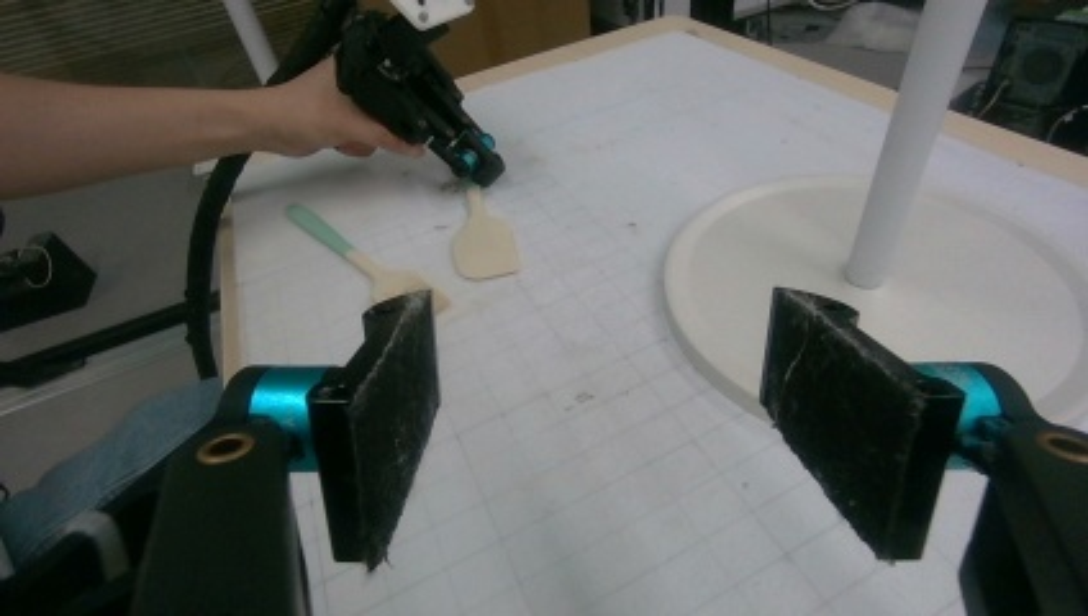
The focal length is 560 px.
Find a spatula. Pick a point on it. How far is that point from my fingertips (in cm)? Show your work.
Where the fingertips would meet: pixel (588, 339), depth ≈ 11.2 cm
Spatula: pixel (486, 245), depth ≈ 38.0 cm
Forward = object depth − fingertip depth = 38.0 − 11.2 = 26.8 cm
Right of the fingertips ≈ -4.8 cm
Down from the fingertips ≈ -4.8 cm
Straight-line distance = √(forward² + right² + down²) = √(26.8² + (-4.8)² + (-4.8)²) = 27.6 cm
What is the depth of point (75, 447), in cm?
112.7
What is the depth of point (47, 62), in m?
2.031
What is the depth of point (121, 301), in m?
1.497
